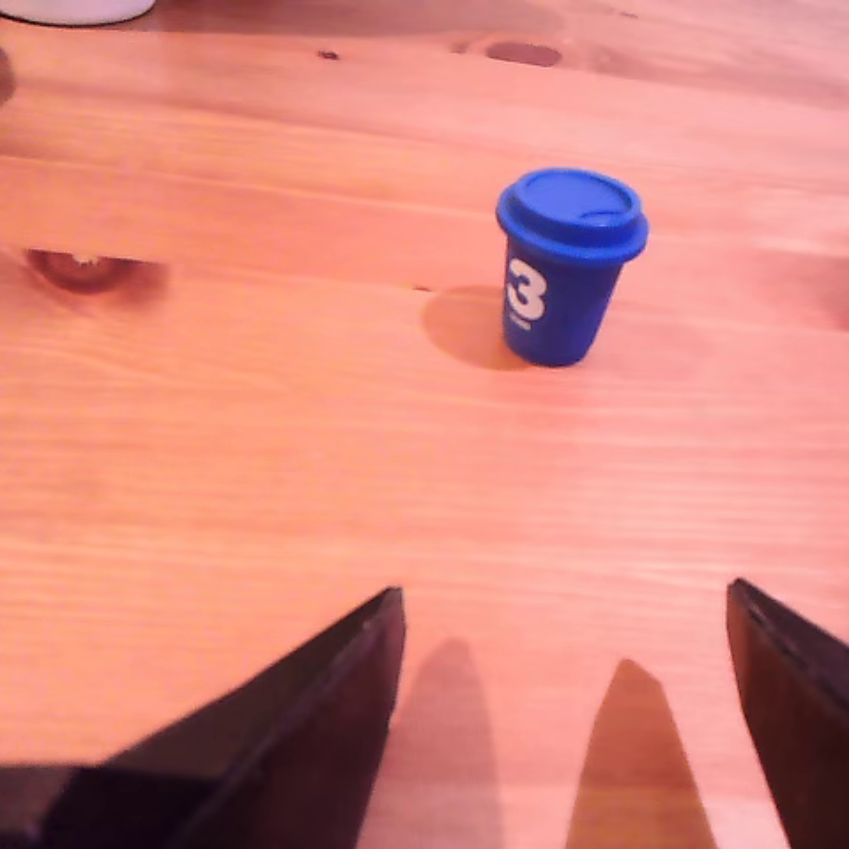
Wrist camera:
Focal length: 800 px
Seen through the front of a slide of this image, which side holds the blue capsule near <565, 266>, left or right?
right

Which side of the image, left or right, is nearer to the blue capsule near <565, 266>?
right

